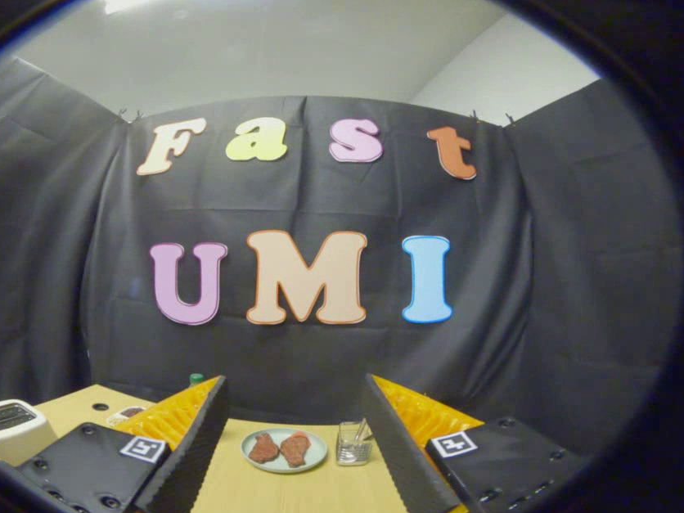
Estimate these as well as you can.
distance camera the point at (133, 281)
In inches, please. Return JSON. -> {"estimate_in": 27.7}
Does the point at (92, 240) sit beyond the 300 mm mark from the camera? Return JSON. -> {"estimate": true}
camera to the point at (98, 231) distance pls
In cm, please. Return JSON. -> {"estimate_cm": 70.4}
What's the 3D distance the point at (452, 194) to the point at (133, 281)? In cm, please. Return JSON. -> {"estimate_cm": 112.8}
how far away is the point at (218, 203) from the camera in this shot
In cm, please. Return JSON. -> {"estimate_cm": 78.1}
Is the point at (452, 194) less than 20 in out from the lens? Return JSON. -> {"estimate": false}
